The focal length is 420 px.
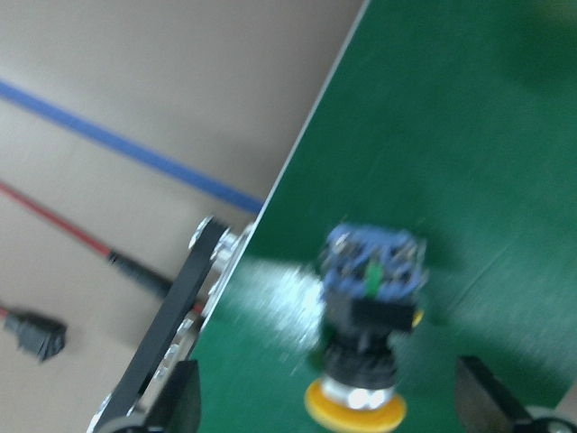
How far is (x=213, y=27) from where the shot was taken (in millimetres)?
237

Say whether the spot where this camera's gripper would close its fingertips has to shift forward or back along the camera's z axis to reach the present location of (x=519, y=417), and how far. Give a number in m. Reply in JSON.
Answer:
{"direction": "back", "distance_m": 0.051}

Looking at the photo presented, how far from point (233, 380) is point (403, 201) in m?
0.111

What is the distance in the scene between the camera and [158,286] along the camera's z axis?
10.14 inches

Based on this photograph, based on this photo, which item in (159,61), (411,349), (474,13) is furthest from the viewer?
(159,61)

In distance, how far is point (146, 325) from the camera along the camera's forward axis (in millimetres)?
268

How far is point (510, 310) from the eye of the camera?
174 millimetres

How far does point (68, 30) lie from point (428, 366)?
26.5 cm

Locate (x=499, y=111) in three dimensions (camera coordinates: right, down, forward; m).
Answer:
(0.081, -0.042, 0.163)

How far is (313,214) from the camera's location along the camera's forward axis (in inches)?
6.95

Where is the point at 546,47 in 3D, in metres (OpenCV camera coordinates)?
(0.097, -0.065, 0.158)

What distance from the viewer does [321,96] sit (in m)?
0.169

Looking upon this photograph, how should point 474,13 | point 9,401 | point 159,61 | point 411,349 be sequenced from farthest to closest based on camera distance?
point 9,401 → point 159,61 → point 411,349 → point 474,13

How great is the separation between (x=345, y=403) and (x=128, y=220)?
16.7cm

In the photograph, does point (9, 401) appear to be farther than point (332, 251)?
Yes

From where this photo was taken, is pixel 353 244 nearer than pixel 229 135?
Yes

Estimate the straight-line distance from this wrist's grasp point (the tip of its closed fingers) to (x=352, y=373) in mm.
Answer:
18

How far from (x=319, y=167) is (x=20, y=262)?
215 mm

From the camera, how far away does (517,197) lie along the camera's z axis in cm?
16.7

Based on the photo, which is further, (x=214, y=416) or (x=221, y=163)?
(x=221, y=163)

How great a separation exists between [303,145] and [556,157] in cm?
10.0

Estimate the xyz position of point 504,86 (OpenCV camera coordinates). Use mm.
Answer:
(82, -51, 161)

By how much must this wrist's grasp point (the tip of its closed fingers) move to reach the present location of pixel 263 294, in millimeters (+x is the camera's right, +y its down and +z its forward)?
(-24, -24, 24)

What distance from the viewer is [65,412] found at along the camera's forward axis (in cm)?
28.3

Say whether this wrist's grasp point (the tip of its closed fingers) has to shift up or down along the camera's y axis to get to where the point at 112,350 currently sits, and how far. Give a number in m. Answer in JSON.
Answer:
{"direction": "down", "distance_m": 0.029}

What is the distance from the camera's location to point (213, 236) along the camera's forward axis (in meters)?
0.214

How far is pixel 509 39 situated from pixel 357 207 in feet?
0.281
